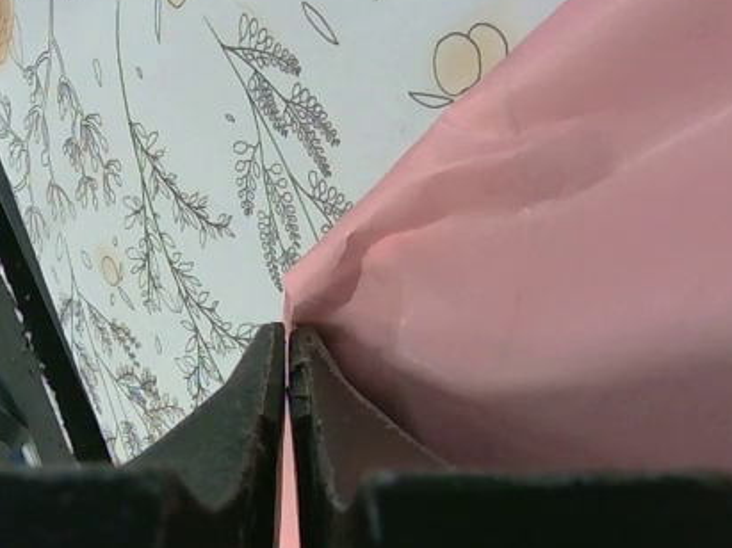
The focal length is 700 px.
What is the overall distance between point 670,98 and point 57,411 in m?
0.242

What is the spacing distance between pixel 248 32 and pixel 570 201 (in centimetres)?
7.4

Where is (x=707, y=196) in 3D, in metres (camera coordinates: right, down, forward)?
(0.043, -0.010, 0.091)

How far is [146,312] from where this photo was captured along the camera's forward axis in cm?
19.6

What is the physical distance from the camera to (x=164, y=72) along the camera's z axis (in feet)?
0.519

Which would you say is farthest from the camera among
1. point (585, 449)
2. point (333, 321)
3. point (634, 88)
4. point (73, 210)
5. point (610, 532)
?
point (73, 210)

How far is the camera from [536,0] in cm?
10.0

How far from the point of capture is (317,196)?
13.9 centimetres

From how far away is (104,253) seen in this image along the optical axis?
0.664 feet

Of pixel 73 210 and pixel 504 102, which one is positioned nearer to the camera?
pixel 504 102

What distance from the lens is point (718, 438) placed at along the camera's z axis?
10.0 centimetres

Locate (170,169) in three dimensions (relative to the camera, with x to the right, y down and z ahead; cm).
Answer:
(-4.9, -2.6, 16.9)

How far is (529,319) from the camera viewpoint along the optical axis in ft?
0.366

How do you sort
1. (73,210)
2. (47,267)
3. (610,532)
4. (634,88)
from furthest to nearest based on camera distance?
(47,267), (73,210), (634,88), (610,532)

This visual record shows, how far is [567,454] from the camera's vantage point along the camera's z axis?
0.382 ft

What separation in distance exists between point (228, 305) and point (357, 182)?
0.181ft

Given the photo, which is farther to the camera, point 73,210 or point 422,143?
point 73,210

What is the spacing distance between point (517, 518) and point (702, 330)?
0.241 feet

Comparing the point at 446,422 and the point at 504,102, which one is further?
the point at 446,422

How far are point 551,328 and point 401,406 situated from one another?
37 millimetres

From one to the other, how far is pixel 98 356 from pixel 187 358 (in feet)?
0.175

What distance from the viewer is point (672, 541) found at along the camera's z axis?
0.109 ft

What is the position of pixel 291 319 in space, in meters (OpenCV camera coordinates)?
(-0.016, 0.010, 0.150)
